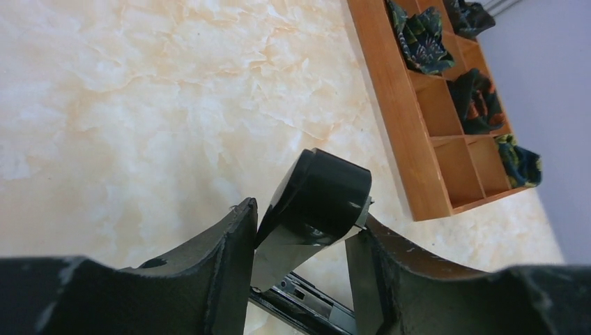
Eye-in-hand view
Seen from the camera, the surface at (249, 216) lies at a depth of 122 mm.
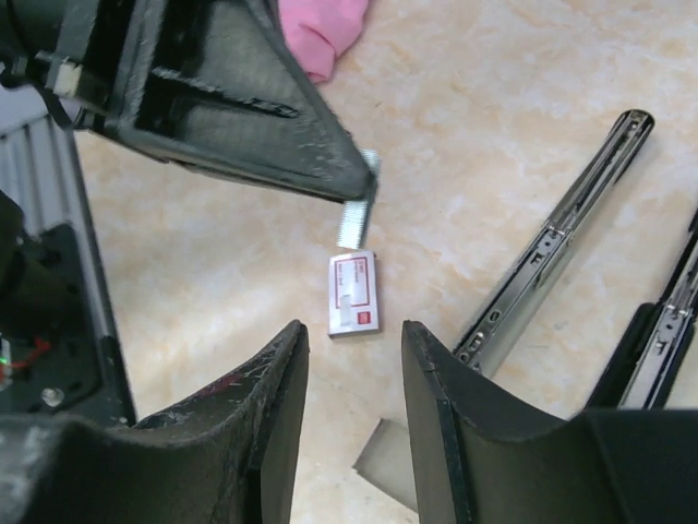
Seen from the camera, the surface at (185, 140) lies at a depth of 164 mm.
